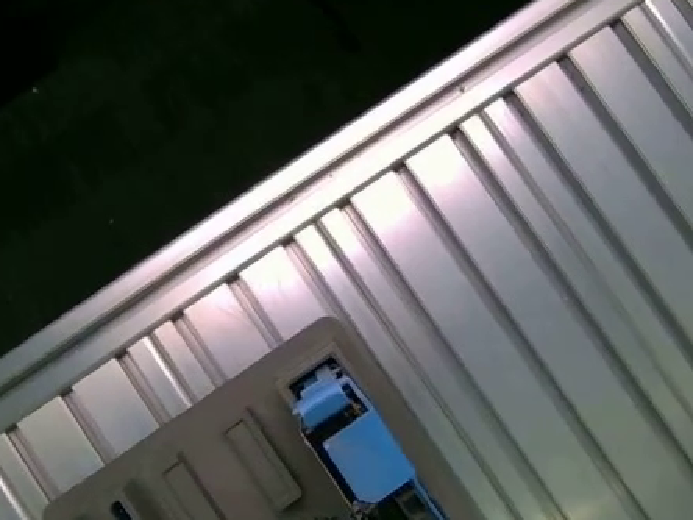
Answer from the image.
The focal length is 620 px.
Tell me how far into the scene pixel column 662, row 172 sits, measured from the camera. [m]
0.381

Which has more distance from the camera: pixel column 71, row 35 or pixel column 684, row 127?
pixel column 71, row 35

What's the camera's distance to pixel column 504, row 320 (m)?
0.370

